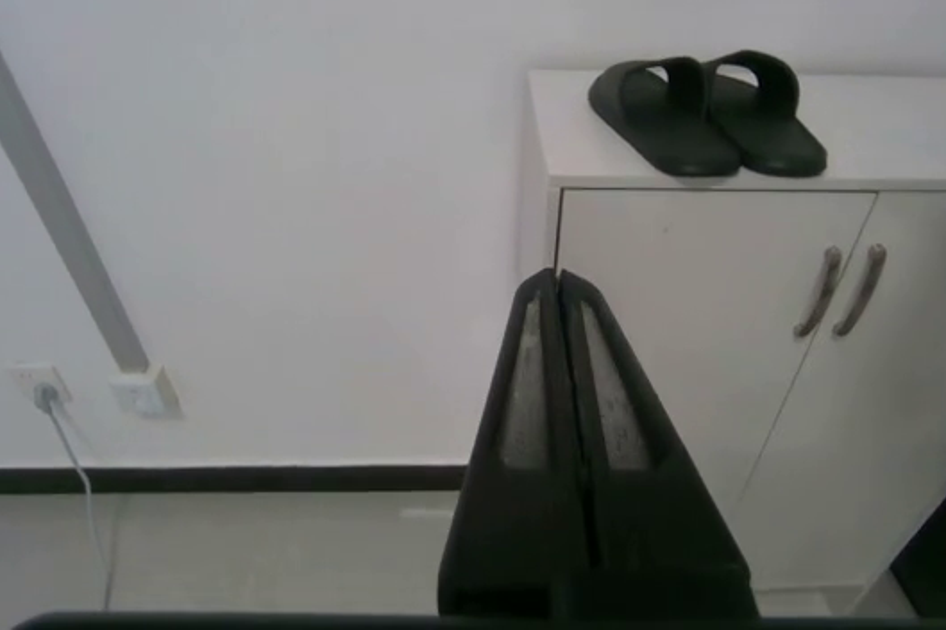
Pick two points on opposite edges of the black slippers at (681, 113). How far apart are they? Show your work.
True size ≈ 15.2 cm
Edges: (598, 113), (794, 113)
Size in the image = 794 - 598 = 196 px
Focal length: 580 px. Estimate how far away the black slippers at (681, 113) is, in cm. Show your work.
Distance = focal length * true size / size in the image = 580 * 15.2 / 196 = 45.0 cm
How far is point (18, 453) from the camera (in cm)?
87.0
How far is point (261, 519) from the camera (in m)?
0.903
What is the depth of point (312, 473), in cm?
91.1
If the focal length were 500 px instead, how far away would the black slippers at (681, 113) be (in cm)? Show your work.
Distance = focal length * true size / size in the image = 500 * 15.2 / 196 = 38.8 cm
